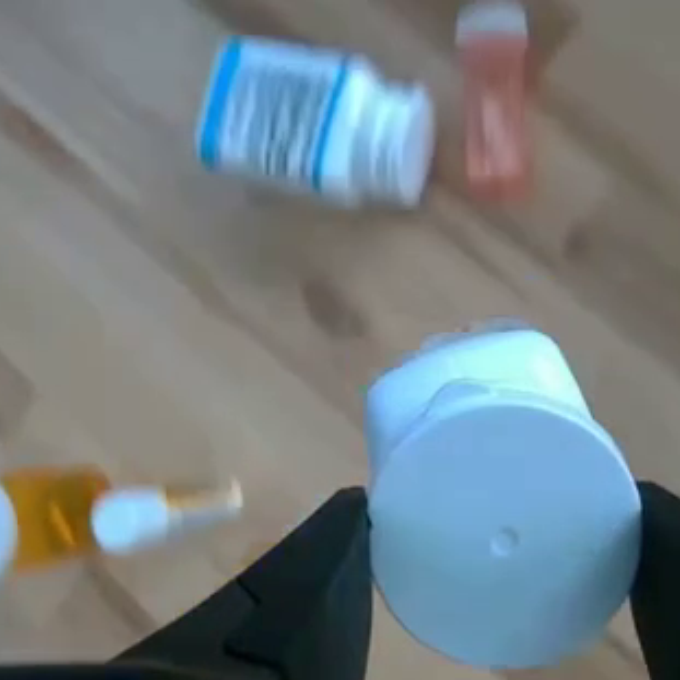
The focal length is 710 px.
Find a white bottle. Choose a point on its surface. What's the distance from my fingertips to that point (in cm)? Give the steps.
Where the fingertips would meet: pixel (503, 516), depth ≈ 10.9 cm
White bottle: pixel (311, 127), depth ≈ 25.7 cm
Forward = object depth - fingertip depth = 25.7 - 10.9 = 14.8 cm
Right of the fingertips ≈ -5.5 cm
Down from the fingertips ≈ -11.6 cm
Total distance = √(forward² + right² + down²) = √(14.8² + (-5.5)² + (-11.6)²) = 19.6 cm
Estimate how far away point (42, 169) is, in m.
0.332
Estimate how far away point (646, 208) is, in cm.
26.7
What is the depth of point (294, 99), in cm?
25.9
